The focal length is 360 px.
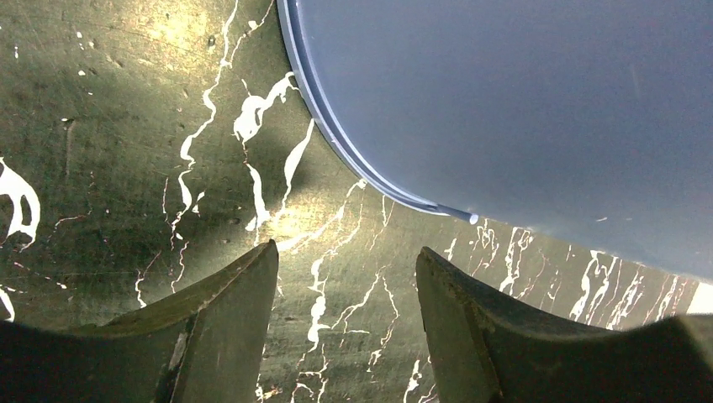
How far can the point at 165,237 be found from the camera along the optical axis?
0.509 ft

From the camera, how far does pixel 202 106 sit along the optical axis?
0.148 metres

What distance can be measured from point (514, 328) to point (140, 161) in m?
0.142

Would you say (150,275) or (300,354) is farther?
(300,354)

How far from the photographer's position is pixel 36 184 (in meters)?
0.128

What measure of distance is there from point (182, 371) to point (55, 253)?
107 millimetres

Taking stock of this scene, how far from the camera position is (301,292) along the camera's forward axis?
0.198 meters

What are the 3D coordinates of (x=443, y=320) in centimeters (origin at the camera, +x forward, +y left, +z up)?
(10.4, -2.7, -3.3)

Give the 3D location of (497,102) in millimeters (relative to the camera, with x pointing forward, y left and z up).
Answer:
(106, -43, 30)

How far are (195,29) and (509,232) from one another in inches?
9.70

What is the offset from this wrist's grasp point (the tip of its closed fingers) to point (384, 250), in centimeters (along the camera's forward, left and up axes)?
(7.0, -2.3, -0.9)

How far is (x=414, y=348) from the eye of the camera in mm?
259

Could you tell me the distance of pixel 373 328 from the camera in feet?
0.765

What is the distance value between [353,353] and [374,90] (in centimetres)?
16.5

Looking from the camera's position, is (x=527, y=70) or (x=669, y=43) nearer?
(x=669, y=43)

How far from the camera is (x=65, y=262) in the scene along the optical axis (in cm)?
13.9

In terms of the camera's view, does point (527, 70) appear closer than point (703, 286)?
Yes

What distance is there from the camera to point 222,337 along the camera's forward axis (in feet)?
0.290

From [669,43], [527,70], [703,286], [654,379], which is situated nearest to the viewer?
[654,379]

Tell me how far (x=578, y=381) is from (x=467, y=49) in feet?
0.280

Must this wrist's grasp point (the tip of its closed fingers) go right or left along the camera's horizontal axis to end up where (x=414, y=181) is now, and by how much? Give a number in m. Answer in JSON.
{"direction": "right", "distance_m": 0.033}

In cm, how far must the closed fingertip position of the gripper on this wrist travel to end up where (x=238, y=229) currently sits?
5.5

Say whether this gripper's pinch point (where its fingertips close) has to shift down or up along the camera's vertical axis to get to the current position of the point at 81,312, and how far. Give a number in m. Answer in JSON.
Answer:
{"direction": "down", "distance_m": 0.025}

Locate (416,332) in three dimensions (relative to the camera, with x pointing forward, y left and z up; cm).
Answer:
(25.5, -4.7, -8.9)

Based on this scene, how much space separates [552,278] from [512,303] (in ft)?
0.950

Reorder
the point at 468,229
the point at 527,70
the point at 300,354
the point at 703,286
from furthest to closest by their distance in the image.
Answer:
1. the point at 703,286
2. the point at 468,229
3. the point at 300,354
4. the point at 527,70

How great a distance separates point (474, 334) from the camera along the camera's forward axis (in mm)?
78
